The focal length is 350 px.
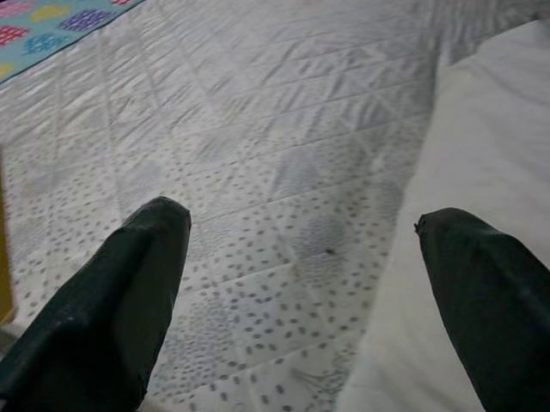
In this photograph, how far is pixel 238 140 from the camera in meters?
0.58

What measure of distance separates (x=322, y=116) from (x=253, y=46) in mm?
314

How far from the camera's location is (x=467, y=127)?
37.3 cm

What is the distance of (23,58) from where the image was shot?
0.89m

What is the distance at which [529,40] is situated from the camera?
1.551 ft

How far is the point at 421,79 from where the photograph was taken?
680 millimetres

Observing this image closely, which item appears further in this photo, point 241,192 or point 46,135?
point 46,135

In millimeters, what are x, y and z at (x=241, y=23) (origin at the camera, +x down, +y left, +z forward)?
(-470, 92, 900)

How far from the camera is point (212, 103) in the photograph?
660 millimetres

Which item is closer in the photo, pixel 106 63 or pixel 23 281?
pixel 23 281

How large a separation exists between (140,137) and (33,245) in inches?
9.42

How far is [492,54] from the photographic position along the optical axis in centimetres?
48.1

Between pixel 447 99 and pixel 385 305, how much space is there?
0.32 m

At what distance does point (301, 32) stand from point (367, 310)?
2.329 ft

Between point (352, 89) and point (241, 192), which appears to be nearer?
point (241, 192)

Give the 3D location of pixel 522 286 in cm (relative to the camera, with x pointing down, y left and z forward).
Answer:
(1.5, -4.5, 6.3)

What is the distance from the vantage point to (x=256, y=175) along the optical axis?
0.53 meters

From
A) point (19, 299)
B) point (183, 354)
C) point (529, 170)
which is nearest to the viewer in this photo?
point (529, 170)

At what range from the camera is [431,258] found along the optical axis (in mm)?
95

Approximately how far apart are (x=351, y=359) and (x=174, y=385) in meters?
0.18

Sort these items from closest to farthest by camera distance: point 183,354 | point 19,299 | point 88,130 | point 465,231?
point 465,231 → point 183,354 → point 19,299 → point 88,130

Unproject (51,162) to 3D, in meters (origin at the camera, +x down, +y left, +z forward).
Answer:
(-0.071, 0.380, 0.584)

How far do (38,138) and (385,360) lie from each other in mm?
684
